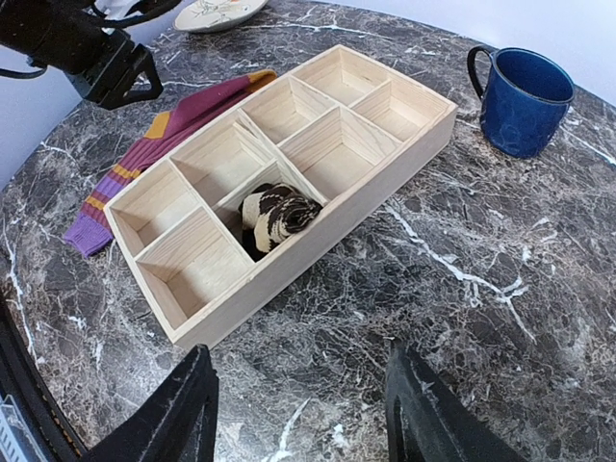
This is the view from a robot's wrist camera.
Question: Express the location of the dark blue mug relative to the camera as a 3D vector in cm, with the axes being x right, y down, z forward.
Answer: 19.5, -11.6, 22.0

